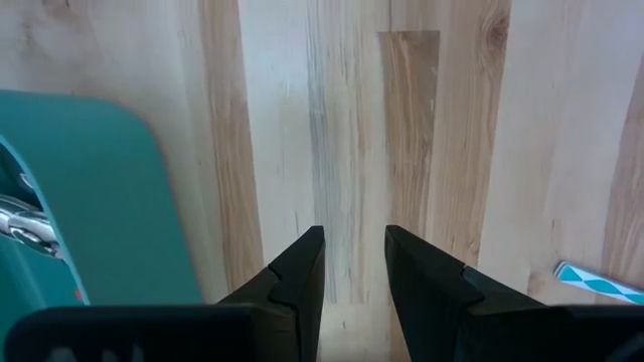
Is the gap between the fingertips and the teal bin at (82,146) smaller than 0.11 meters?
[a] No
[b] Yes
a
